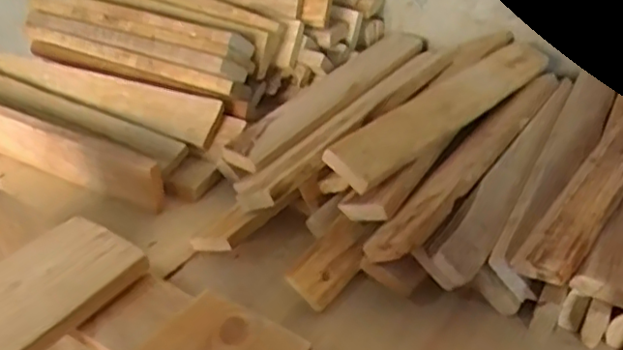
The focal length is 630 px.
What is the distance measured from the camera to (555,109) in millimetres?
688

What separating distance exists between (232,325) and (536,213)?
0.315m

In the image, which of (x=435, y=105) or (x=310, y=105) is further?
(x=310, y=105)

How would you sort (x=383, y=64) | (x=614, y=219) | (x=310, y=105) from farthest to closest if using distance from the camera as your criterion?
1. (x=383, y=64)
2. (x=310, y=105)
3. (x=614, y=219)

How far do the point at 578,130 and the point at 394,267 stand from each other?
0.276 meters

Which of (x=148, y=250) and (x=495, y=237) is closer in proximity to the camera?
(x=495, y=237)

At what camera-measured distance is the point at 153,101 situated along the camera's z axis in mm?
754

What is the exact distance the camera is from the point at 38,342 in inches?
13.98

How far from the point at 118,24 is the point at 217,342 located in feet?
1.816

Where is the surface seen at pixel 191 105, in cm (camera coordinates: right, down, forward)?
(-14.0, -8.0, 72.9)

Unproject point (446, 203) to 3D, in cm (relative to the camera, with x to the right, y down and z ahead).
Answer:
(11.8, 2.5, 54.9)

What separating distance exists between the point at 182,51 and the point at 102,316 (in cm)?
40.3

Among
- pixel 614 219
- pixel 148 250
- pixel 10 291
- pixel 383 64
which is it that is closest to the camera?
pixel 10 291

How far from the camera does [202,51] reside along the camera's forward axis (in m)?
0.716

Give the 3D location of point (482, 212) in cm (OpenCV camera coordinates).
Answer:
(15.2, 3.3, 55.9)

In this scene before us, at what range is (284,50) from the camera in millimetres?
785

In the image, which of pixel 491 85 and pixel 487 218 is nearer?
pixel 487 218

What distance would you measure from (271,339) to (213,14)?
0.539m

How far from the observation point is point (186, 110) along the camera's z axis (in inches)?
28.61

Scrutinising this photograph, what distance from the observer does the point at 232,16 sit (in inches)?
31.34

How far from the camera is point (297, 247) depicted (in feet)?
2.078

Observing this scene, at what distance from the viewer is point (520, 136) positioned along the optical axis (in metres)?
0.643

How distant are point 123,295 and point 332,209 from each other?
24.6cm
